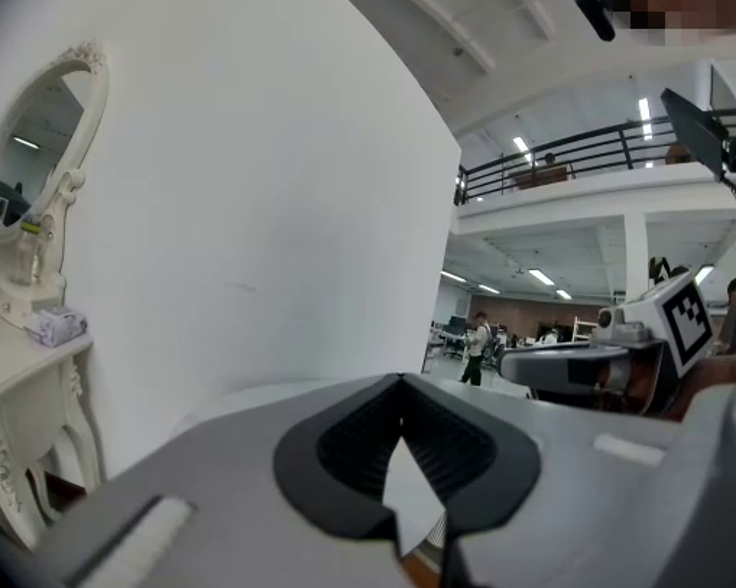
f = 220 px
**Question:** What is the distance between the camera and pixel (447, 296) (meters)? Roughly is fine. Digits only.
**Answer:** 5.48

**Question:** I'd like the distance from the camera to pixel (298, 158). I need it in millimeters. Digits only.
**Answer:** 649

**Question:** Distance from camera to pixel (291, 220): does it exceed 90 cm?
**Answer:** No

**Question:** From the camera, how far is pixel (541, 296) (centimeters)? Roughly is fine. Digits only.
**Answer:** 492

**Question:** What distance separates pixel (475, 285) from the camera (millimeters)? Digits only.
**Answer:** 5254

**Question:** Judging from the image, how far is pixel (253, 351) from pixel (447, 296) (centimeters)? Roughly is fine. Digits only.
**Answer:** 541

